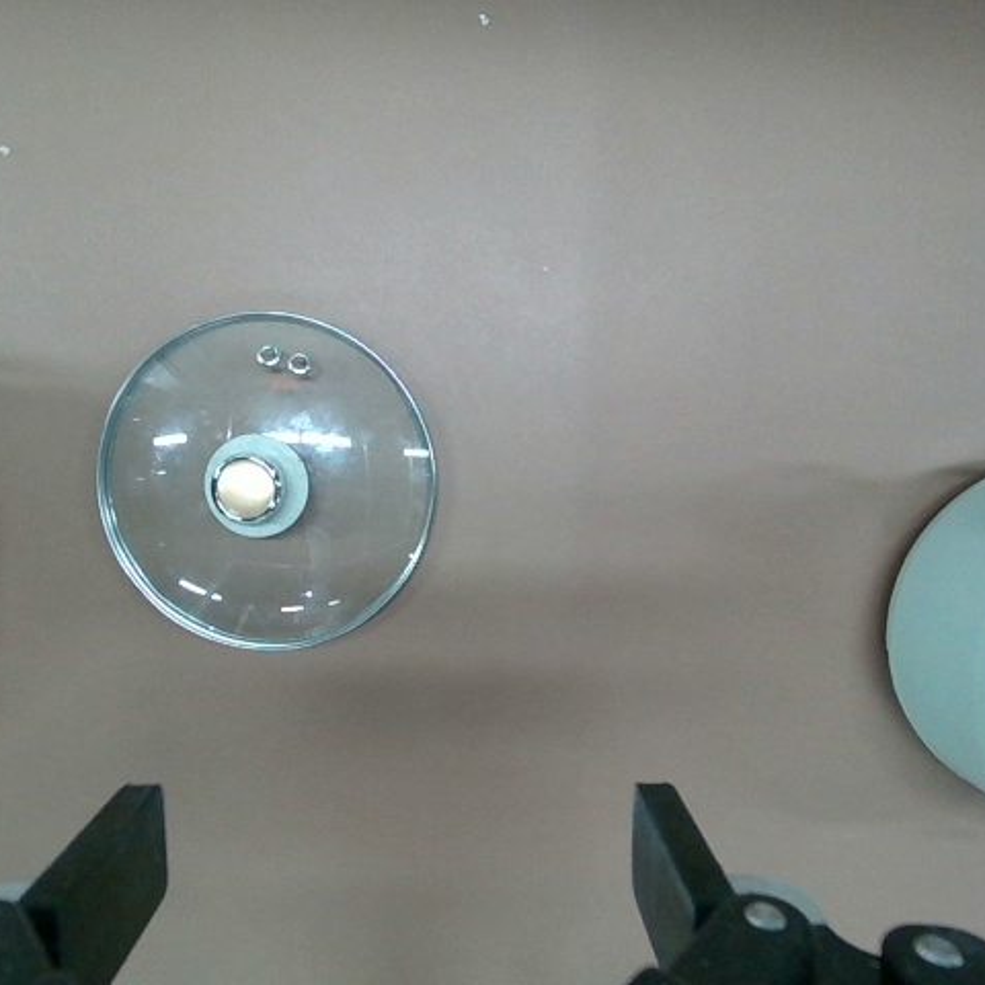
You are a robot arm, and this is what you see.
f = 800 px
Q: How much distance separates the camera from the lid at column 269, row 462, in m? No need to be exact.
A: 0.51 metres.
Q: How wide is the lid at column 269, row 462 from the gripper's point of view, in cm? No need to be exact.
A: 24 centimetres.
